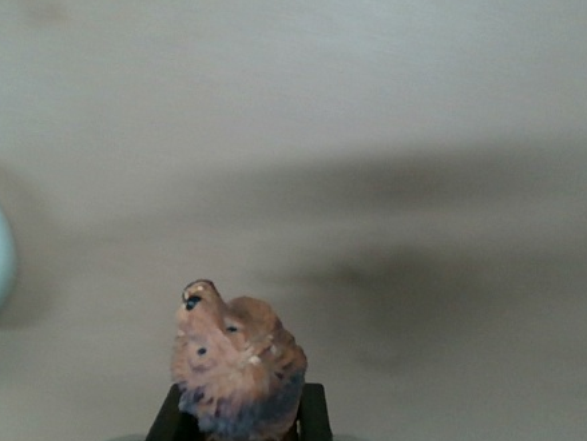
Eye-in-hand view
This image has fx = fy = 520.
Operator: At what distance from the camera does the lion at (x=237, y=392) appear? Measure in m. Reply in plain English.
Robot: From where the picture was taken, the lion at (x=237, y=392) is about 0.134 metres away.
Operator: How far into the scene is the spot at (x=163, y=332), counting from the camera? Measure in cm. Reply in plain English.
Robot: In camera coordinates, the spot at (x=163, y=332) has a depth of 32.1 centimetres.
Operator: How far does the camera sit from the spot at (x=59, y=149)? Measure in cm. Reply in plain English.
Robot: From where the picture was taken, the spot at (x=59, y=149) is about 30.1 centimetres away.
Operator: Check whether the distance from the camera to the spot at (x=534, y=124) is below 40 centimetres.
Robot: Yes.
